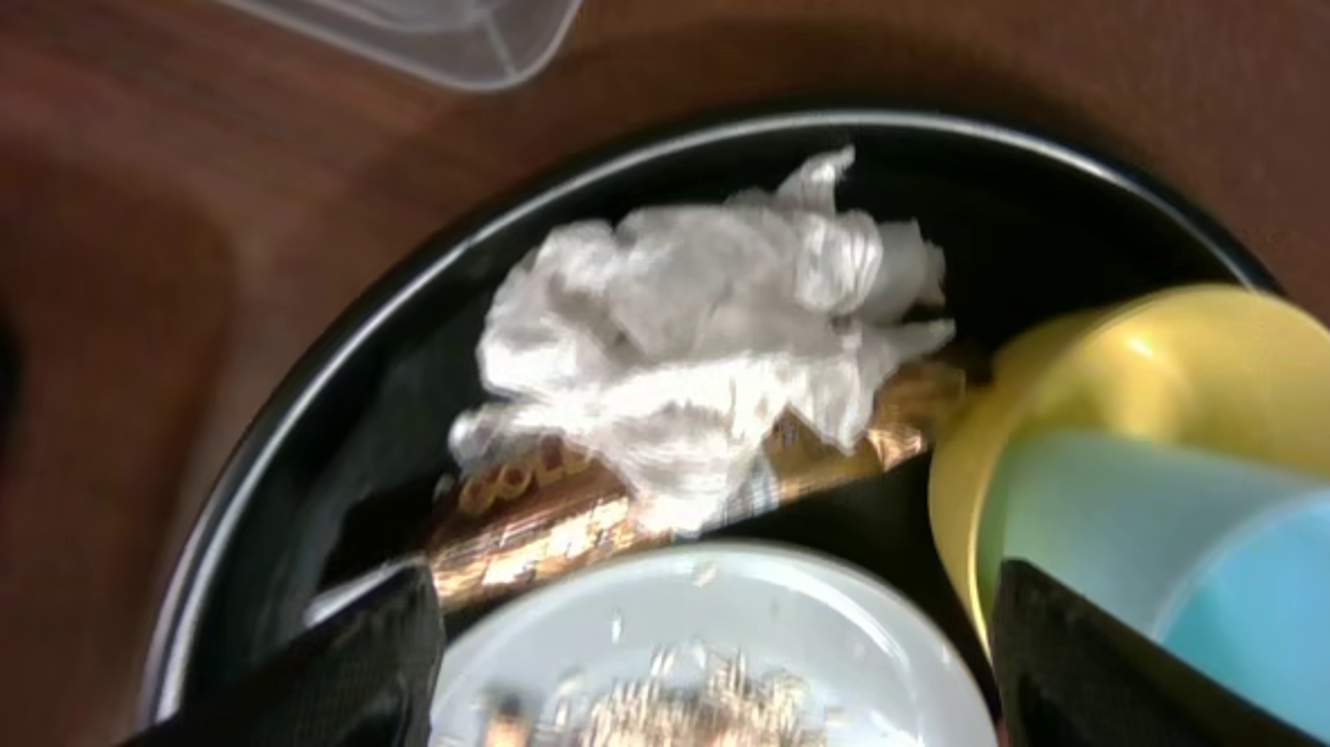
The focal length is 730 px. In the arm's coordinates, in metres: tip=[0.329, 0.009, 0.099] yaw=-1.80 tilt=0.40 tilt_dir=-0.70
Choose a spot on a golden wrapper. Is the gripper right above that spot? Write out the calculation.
Golden wrapper: at (536, 514)
Going straight down, the gripper lands at: (657, 457)
Offset right in the image ≈ -0.028 m
Offset up in the image ≈ -0.016 m
Image right, in the arm's axes = (cos(yaw), sin(yaw)) = (cos(-1.80), sin(-1.80)) = (-0.227, -0.974)
Image up, in the arm's axes = (-sin(yaw), cos(yaw)) = (0.974, -0.227)
Move = offset right * image right + offset up * image up = -0.028 * (-0.227, -0.974) + (-0.016) * (0.974, -0.227) = (-0.009, 0.031) m
Target = tip + move = (0.329, 0.009) + (-0.009, 0.031) = (0.320, 0.040) m
Length of the move = sqrt((-0.009)^2 + 0.031^2) = 0.032 m
Lined up (within 0.02 m)? 0.032 >= 0.02, so no
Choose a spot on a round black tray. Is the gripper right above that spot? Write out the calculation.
Round black tray: at (1067, 237)
Going straight down, the gripper lands at: (657, 457)
Offset right in the image ≈ 0.124 m
Offset up in the image ≈ 0.054 m
Image right, in the arm's axes = (cos(yaw), sin(yaw)) = (cos(-1.80), sin(-1.80)) = (-0.227, -0.974)
Image up, in the arm's axes = (-sin(yaw), cos(yaw)) = (0.974, -0.227)
Move = offset right * image right + offset up * image up = 0.124 * (-0.227, -0.974) + 0.054 * (0.974, -0.227) = (0.024, -0.133) m
Target = tip + move = (0.329, 0.009) + (0.024, -0.133) = (0.353, -0.124) m
Length of the move = sqrt(0.024^2 + (-0.133)^2) = 0.135 m
Lined up (within 0.02 m)? 0.135 >= 0.02, so no
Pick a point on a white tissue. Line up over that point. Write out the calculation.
White tissue: at (678, 329)
Going straight down, the gripper lands at: (657, 457)
Offset right in the image ≈ 0.004 m
Offset up in the image ≈ 0.030 m
Image right, in the arm's axes = (cos(yaw), sin(yaw)) = (cos(-1.80), sin(-1.80)) = (-0.227, -0.974)
Image up, in the arm's axes = (-sin(yaw), cos(yaw)) = (0.974, -0.227)
Move = offset right * image right + offset up * image up = 0.004 * (-0.227, -0.974) + 0.030 * (0.974, -0.227) = (0.028, -0.011) m
Target = tip + move = (0.329, 0.009) + (0.028, -0.011) = (0.357, -0.002) m
Length of the move = sqrt(0.028^2 + (-0.011)^2) = 0.030 m
Already lined up (within 0.02 m)? 0.030 >= 0.02, so no
